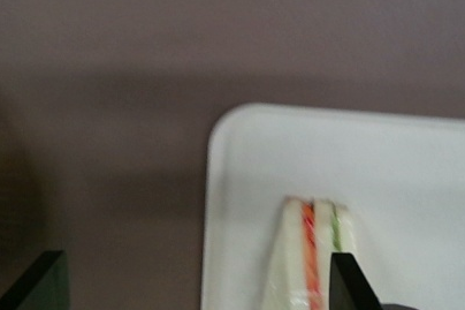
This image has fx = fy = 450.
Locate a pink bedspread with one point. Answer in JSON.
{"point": null}
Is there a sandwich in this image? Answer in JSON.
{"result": true}
